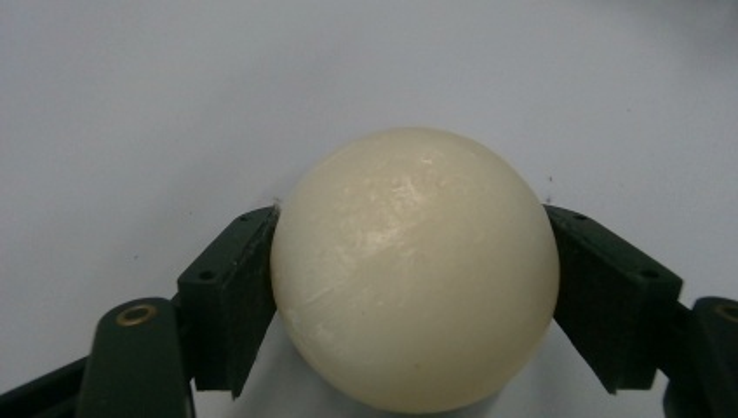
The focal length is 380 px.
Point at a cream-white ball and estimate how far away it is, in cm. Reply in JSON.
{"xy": [416, 256], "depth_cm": 7.0}
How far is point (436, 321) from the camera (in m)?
0.068
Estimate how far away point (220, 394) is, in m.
0.093
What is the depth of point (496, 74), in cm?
14.5
